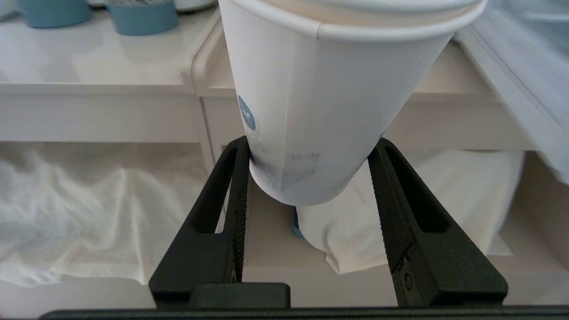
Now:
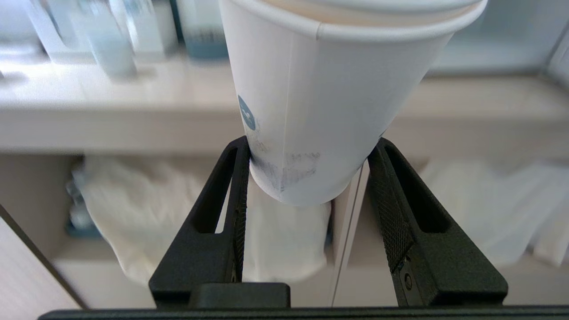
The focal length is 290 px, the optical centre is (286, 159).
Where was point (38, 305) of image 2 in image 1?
out of view
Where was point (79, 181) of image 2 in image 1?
out of view
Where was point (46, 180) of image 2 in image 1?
out of view
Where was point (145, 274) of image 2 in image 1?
[17, 275]
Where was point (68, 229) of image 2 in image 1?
out of view
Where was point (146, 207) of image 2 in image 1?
[14, 200]
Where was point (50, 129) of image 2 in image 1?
out of view
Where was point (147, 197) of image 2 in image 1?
[14, 189]
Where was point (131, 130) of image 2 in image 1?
out of view
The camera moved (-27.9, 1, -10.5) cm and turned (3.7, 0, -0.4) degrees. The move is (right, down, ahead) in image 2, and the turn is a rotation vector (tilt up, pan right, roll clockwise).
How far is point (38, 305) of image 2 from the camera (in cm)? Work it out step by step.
Match in image 1: out of view, so can't triangulate
Estimated depth ≈ 92.3 cm
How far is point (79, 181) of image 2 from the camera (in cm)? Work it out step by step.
Match in image 1: out of view, so can't triangulate
Estimated depth ≈ 84.7 cm
